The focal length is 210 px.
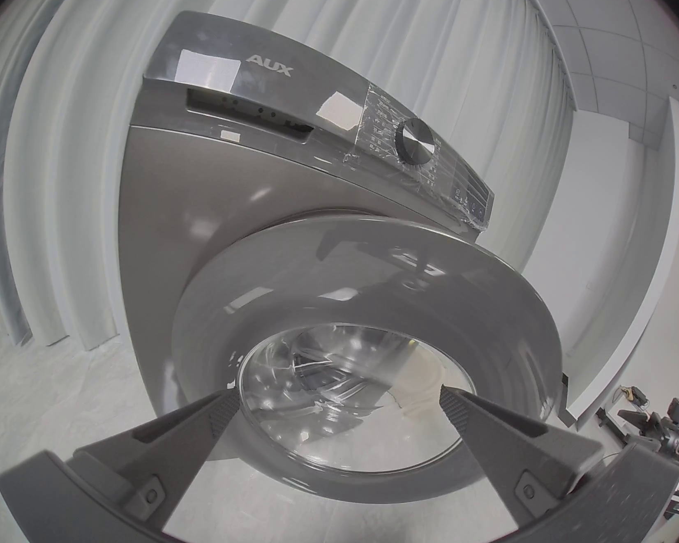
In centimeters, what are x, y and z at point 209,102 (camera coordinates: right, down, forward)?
(-11.0, -14.9, 13.8)

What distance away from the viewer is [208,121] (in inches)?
5.69

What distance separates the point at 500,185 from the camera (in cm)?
105.7

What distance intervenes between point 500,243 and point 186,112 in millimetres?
1795

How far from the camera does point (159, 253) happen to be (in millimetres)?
173

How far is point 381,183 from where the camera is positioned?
0.819ft

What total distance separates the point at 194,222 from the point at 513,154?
5.255 ft

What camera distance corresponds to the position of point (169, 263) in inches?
7.18

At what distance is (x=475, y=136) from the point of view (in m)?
0.825

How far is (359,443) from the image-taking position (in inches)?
23.55

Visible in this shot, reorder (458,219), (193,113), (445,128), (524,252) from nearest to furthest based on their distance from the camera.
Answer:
(193,113) < (458,219) < (445,128) < (524,252)

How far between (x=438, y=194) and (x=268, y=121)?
0.247 m

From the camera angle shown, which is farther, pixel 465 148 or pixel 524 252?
pixel 524 252

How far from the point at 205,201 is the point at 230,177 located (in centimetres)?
3.2

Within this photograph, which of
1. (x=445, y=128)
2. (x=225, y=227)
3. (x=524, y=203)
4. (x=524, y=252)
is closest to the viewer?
(x=225, y=227)

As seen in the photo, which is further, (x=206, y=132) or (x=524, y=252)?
(x=524, y=252)

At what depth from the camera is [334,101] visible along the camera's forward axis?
0.181 metres

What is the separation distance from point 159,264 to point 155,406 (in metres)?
0.265

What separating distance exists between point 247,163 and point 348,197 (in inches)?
4.57

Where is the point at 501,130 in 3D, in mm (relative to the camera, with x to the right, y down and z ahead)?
(876, -774, 862)

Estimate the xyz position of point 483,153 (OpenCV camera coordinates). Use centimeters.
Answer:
(72.8, -60.9, 88.4)

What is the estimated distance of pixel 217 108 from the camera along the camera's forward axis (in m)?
0.143

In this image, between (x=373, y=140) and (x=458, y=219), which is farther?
(x=458, y=219)
